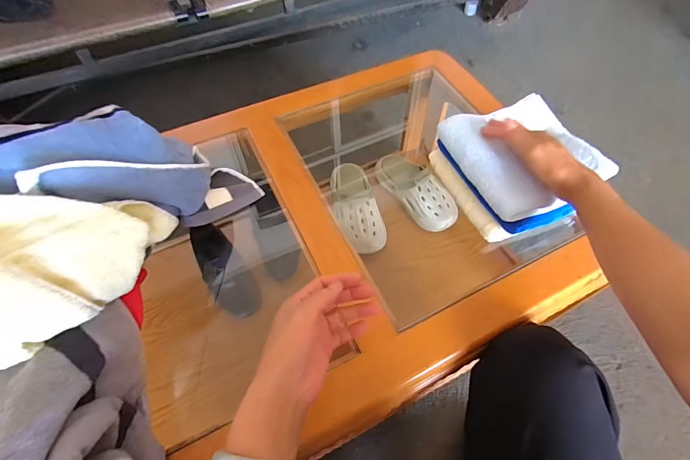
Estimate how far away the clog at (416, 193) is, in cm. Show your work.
Endpoints: (386, 155), (450, 227)
Real size ~ 24.4 cm
Size in pixels = sqrt((450 - 386)**2 + (227 - 155)**2) = 96 px
Focal length ~ 350 px
Depth = focal length * real size / size in pixels = 350 * 24.4 / 96 = 89.0 cm
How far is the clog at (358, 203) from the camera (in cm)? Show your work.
Endpoints: (340, 164), (371, 254)
Real size ~ 23.7 cm
Size in pixels = sqrt((371 - 340)**2 + (254 - 164)**2) = 95 px
Depth = focal length * real size / size in pixels = 350 * 23.7 / 95 = 87.3 cm
